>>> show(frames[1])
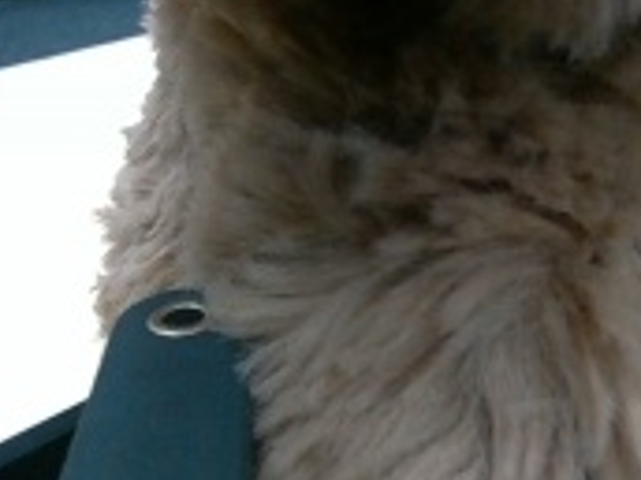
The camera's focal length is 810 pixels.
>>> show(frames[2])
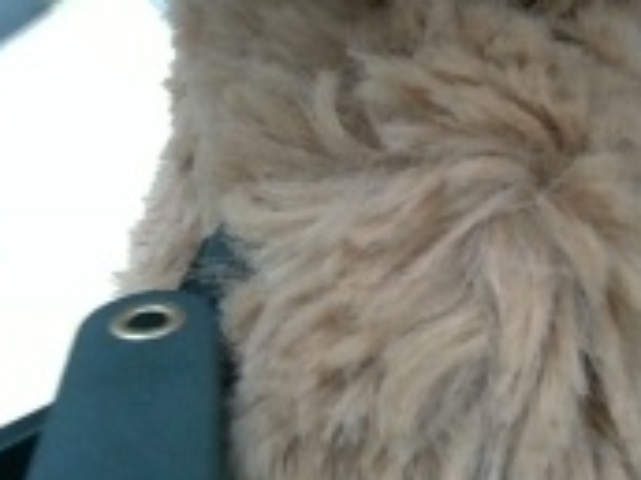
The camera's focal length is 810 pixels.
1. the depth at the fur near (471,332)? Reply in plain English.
The photo places the fur near (471,332) at a depth of 6.9 centimeters.
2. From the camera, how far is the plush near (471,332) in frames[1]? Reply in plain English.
From where the picture was taken, the plush near (471,332) in frames[1] is about 6.6 centimeters away.
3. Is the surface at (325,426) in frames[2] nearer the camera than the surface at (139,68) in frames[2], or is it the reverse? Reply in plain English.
Measured from the camera, the closer of the surface at (325,426) in frames[2] and the surface at (139,68) in frames[2] is the surface at (325,426) in frames[2].
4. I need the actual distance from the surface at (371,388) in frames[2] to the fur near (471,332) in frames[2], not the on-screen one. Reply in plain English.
The direct distance between the surface at (371,388) in frames[2] and the fur near (471,332) in frames[2] works out to 1.0 centimeters.
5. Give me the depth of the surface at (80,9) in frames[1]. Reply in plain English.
The distance from the camera to the surface at (80,9) in frames[1] is 209.2 centimeters.
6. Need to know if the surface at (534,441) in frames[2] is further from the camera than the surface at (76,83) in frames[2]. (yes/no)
No.
